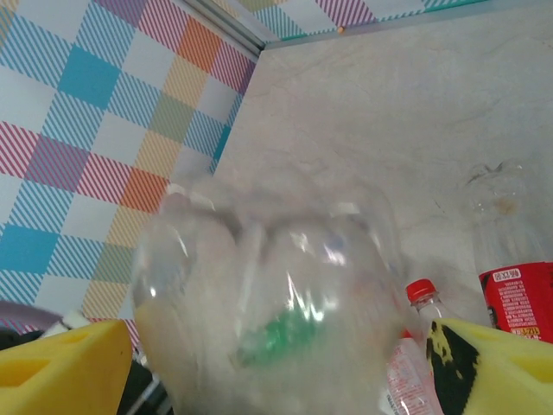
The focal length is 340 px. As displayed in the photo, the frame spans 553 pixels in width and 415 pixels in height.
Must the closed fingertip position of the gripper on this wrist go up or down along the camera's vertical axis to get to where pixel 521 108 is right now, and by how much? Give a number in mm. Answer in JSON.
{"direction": "up", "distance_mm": 146}

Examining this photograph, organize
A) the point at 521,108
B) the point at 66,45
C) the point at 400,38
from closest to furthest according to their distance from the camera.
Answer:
1. the point at 521,108
2. the point at 400,38
3. the point at 66,45

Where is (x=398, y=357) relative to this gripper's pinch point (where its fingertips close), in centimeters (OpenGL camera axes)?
(13.0, -11.9, -25.7)

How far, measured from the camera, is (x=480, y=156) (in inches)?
15.29

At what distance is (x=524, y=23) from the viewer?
1.290ft

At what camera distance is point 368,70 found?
1.780 ft

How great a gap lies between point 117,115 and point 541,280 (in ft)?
2.35

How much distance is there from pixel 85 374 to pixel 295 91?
64.8cm

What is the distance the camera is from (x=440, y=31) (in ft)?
1.54

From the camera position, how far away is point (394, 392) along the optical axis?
339 millimetres

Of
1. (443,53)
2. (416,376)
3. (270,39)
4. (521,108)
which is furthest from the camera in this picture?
(270,39)

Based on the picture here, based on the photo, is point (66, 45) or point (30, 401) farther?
point (66, 45)

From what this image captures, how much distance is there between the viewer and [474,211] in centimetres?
37.8

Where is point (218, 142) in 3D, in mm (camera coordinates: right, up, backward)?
(-134, 165, -842)

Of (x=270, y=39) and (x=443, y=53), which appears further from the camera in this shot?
(x=270, y=39)

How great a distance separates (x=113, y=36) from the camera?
0.65m

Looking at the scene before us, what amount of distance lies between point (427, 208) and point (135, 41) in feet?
2.06

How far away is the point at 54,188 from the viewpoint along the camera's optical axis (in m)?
0.65

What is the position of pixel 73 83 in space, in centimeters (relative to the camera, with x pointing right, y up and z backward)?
(-37.0, 23.2, -62.4)

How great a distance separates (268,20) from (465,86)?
1.483 ft

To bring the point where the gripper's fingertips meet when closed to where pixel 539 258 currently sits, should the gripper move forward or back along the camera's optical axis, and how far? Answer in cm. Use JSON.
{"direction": "forward", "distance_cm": 23.3}

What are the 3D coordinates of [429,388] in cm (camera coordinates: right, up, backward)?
(15.2, -17.5, -32.7)

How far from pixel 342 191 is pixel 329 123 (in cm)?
13.1

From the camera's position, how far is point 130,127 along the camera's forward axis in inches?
27.80

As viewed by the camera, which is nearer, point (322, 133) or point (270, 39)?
point (322, 133)

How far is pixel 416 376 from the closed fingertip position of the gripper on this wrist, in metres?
0.31

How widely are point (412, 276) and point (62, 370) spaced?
1.328ft
